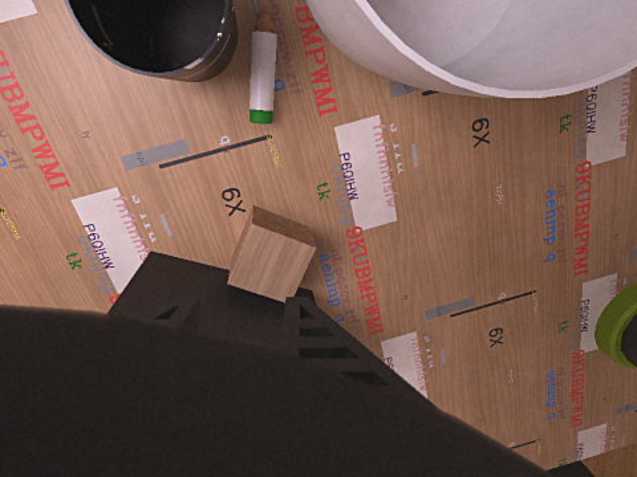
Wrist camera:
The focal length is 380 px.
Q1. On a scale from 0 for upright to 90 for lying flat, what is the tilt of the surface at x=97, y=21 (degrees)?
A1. 0

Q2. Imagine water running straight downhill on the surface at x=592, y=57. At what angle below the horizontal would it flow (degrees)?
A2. 87

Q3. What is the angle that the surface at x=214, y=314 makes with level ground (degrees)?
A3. 90

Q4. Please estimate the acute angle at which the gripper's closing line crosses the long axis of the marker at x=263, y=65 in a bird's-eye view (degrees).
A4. 85

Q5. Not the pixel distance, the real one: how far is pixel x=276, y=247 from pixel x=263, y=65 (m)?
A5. 0.117

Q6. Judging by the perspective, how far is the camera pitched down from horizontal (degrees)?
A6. 68

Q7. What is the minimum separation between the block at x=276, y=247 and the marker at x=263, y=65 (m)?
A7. 0.061

